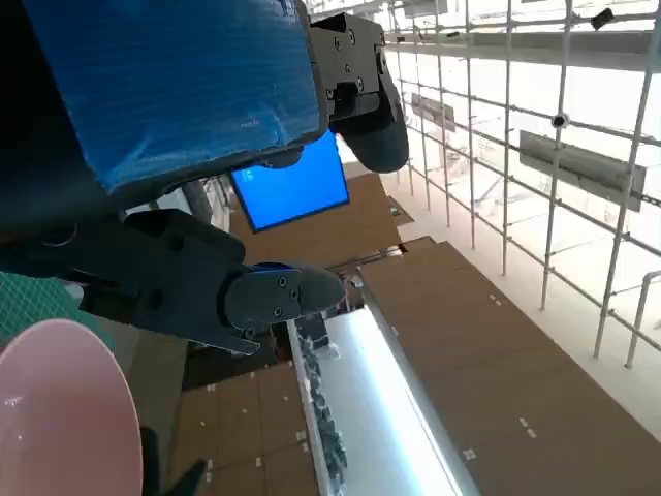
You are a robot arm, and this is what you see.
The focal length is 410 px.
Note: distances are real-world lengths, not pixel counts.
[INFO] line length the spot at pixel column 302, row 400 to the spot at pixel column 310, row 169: 2066 mm
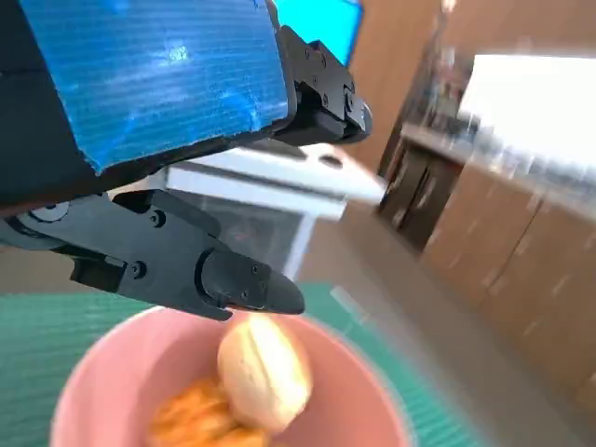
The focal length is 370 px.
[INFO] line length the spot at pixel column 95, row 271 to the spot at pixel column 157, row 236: 15 mm
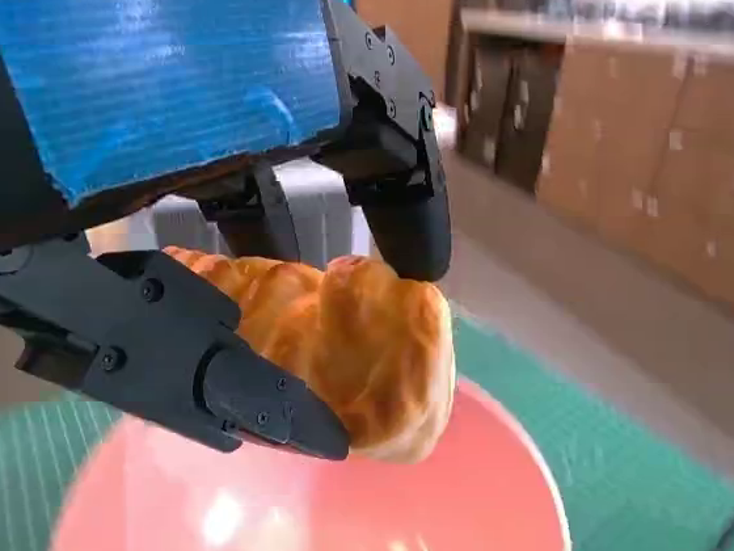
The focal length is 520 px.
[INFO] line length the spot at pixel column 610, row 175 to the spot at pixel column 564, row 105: 489 mm
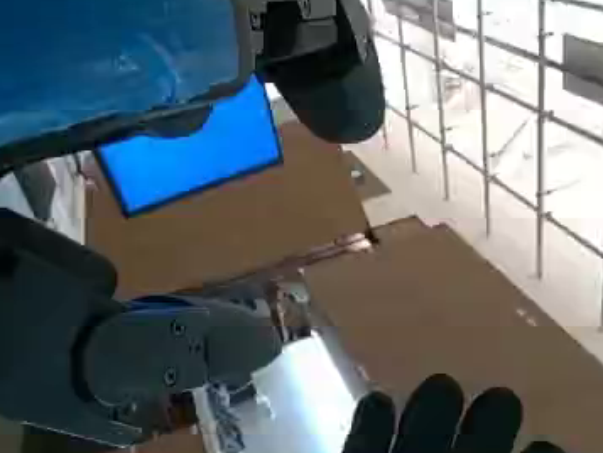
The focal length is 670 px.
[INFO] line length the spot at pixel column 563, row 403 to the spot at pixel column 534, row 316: 604 mm
